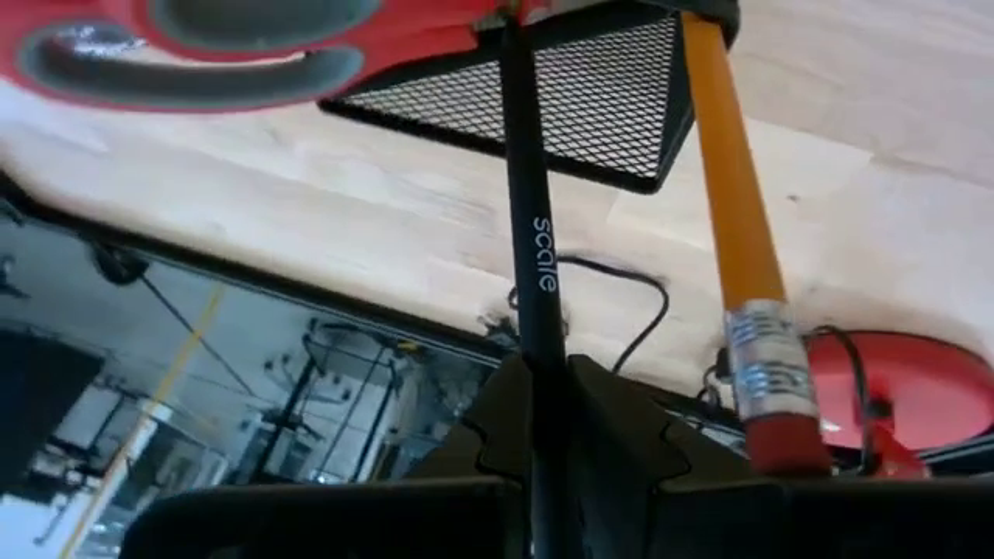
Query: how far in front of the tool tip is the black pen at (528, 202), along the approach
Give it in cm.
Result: Approximately 1.5 centimetres.
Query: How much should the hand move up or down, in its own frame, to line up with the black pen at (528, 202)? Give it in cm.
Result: Up: 3.4 centimetres.
